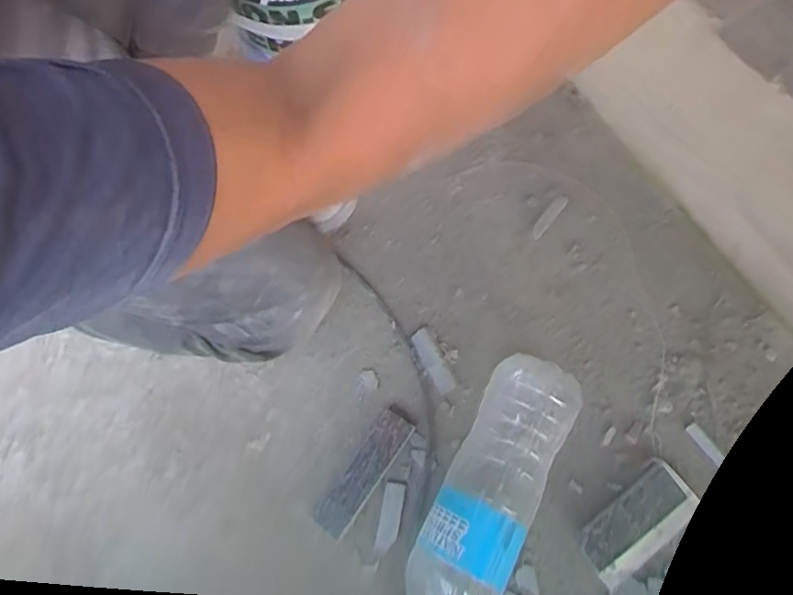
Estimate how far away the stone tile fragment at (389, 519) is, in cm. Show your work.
Opposite edges: (397, 481), (382, 557)
Physical span ≈ 6.7 cm
Span in the image = √((397 - 382)² + (557 - 481)²) = 77 px
Focal length ≈ 580 px
Distance from the camera = focal length × physical span / span in the image = 580 × 6.7 / 77 = 50.5 cm
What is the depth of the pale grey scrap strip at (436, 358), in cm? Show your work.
Opposite edges: (417, 330), (448, 393)
Physical span ≈ 6.8 cm
Span in the image = √((448 - 417)² + (393 - 330)²) = 70 px
Distance from the camera = focal length × physical span / span in the image = 580 × 6.8 / 70 = 56.3 cm
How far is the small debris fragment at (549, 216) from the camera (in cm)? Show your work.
Opposite edges: (565, 197), (532, 238)
Physical span ≈ 5.6 cm
Span in the image = √((565 - 532)² + (238 - 197)²) = 53 px
Distance from the camera = focal length × physical span / span in the image = 580 × 5.6 / 53 = 61.3 cm
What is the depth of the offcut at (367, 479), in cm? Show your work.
Opposite edges: (401, 417), (324, 530)
Physical span ≈ 12.1 cm
Span in the image = √((401 - 324)² + (530 - 417)²) = 137 px
Distance from the camera = focal length × physical span / span in the image = 580 × 12.1 / 137 = 51.2 cm
